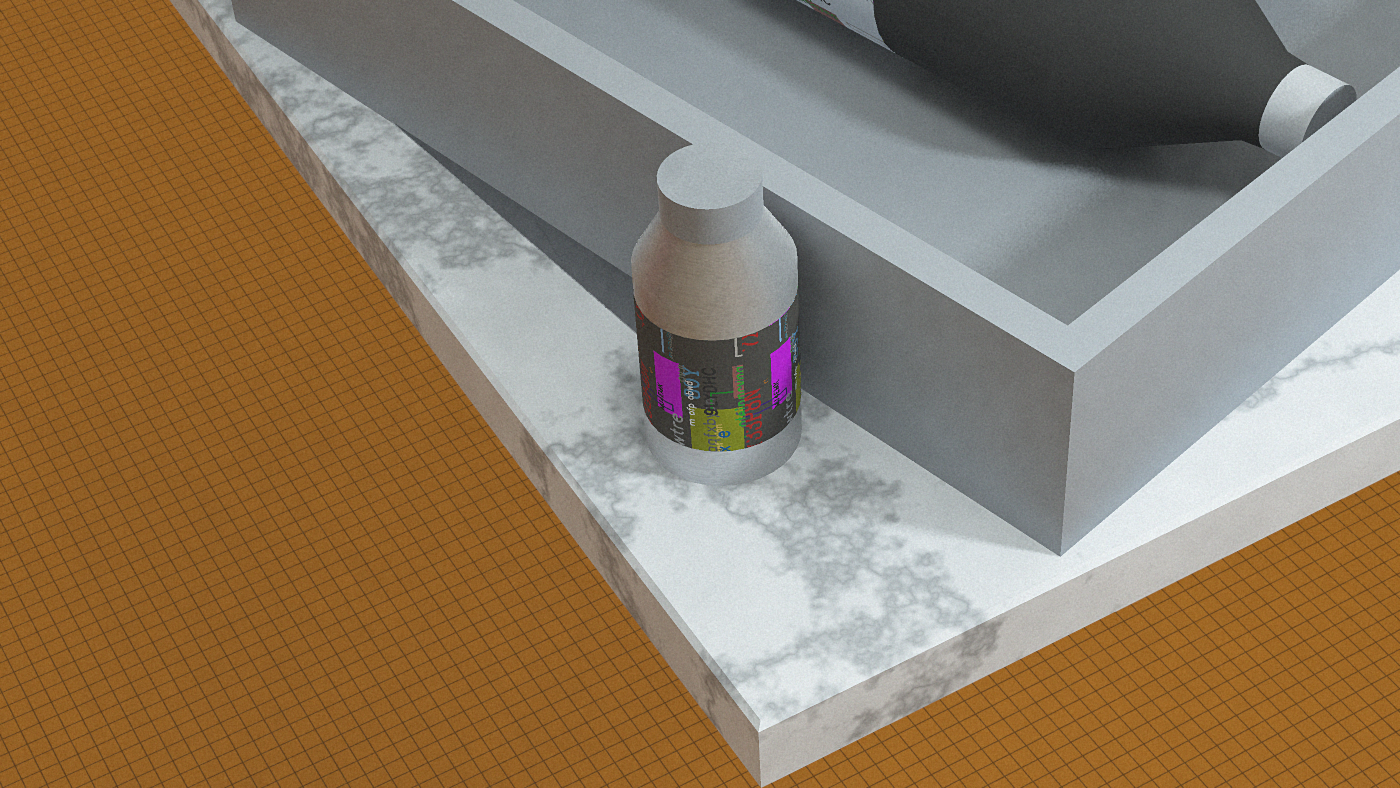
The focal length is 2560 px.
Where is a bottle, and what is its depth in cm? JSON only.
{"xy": [717, 321], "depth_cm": 73.3}
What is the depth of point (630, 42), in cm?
94.0
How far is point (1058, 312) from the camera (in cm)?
82.5
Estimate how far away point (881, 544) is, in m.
0.760
